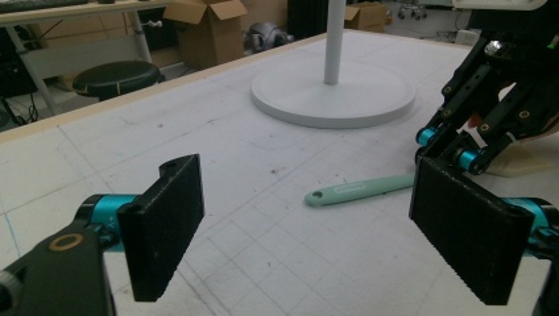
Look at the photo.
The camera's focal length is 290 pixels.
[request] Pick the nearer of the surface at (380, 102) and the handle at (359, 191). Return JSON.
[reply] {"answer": "handle at (359, 191)"}
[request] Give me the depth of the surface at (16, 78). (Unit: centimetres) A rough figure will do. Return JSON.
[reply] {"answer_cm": 182}
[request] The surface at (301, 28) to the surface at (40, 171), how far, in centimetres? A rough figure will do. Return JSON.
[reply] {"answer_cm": 273}
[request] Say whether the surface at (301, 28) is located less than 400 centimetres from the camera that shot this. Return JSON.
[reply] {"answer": true}
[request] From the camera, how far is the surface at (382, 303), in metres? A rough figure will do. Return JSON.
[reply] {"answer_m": 0.15}
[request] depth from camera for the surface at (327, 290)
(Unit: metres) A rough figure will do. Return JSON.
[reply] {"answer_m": 0.16}
